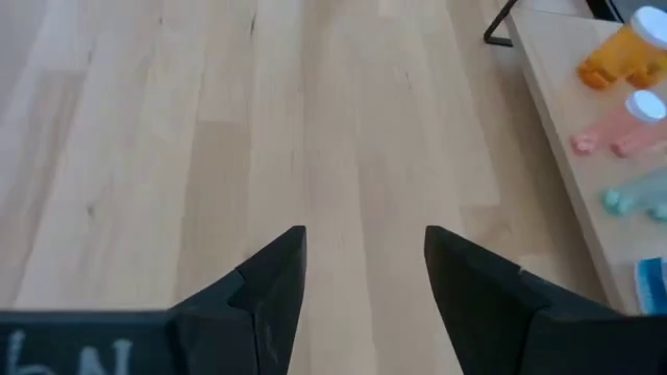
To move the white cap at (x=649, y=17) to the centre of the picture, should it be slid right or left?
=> left
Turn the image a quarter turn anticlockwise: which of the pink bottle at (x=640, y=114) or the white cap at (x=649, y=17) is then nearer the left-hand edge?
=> the white cap
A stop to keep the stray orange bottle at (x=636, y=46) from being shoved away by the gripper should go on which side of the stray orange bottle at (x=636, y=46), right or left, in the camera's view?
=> right
